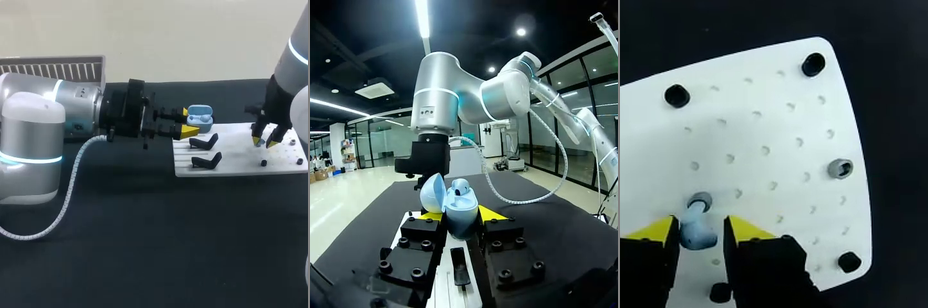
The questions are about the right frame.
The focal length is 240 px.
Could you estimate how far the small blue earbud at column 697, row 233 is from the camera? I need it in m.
0.090m
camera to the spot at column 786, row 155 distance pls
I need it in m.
0.132m
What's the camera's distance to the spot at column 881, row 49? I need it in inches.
5.8in
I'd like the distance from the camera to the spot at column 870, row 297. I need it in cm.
14.3cm
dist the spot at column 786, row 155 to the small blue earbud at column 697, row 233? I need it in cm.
6.5cm
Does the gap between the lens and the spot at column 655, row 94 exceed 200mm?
no
